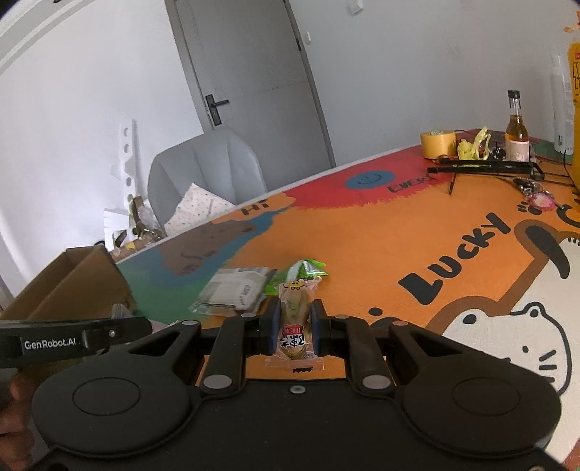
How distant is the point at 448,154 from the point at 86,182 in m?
2.188

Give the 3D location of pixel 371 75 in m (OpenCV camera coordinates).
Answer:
(0.377, -0.838, 1.171)

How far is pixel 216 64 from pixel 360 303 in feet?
6.429

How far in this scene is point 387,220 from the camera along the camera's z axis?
345mm

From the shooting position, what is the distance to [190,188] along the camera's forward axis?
102.1cm

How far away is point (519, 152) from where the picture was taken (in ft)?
1.159

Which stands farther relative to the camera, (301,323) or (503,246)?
(503,246)

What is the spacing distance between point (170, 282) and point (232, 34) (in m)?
1.934

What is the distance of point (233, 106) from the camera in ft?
5.690

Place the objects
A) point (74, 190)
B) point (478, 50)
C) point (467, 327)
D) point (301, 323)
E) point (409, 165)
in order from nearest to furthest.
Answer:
point (301, 323)
point (467, 327)
point (409, 165)
point (478, 50)
point (74, 190)

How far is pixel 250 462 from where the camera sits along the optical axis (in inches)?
1.33

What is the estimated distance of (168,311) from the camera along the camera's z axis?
0.982 feet

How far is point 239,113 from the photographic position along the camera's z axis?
5.796 feet

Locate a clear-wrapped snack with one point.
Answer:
(295, 318)

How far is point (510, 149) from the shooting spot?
36.6cm

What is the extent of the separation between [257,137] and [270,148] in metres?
0.136

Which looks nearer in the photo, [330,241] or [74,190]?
[330,241]

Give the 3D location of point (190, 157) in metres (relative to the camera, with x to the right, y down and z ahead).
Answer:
(-0.456, -0.347, 1.053)
